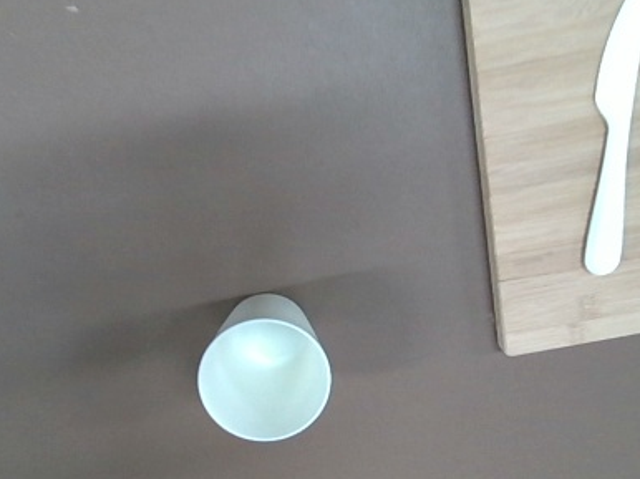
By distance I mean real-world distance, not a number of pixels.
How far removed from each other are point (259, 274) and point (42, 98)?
0.17 metres

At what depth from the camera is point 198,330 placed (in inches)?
17.19

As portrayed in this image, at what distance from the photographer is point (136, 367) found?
1.442ft

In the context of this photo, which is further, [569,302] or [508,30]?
[569,302]

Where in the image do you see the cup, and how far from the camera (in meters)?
(264, 368), 0.438 meters

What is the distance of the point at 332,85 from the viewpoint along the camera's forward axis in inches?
16.02

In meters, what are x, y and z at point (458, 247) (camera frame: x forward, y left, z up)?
(0.434, -0.091, -0.006)

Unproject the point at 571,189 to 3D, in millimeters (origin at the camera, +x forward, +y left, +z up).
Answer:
(413, -156, 30)

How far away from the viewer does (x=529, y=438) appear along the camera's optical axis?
1.533ft

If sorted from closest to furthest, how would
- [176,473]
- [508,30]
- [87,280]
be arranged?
[508,30] → [87,280] → [176,473]

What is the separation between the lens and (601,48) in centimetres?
39.5

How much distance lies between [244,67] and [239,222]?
0.317 feet

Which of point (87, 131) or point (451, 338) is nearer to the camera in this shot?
point (87, 131)

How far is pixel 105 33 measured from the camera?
0.39 meters

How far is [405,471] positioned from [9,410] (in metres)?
0.29

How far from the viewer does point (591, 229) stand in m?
0.42

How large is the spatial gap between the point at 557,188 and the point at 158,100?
0.26m

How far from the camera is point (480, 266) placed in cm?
43.7
